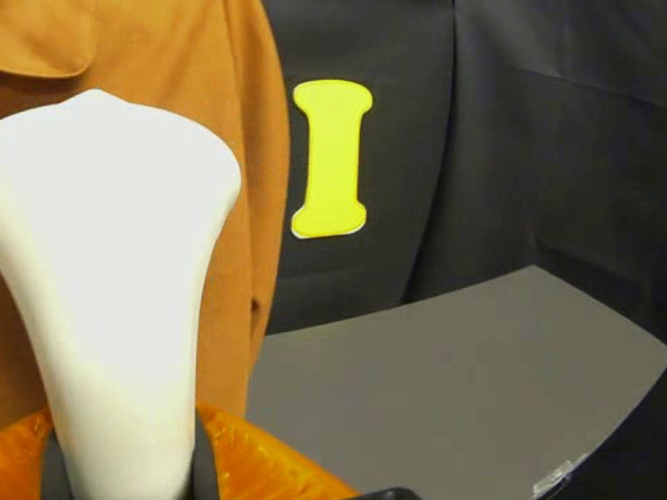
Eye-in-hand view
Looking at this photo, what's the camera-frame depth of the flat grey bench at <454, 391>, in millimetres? 384 millimetres
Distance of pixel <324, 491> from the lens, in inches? 3.7 inches
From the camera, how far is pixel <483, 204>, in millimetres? 1042 millimetres
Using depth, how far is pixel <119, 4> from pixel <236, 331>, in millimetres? 205 millimetres
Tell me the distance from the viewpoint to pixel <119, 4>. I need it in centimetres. 17.0 centimetres
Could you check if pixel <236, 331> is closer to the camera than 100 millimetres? no
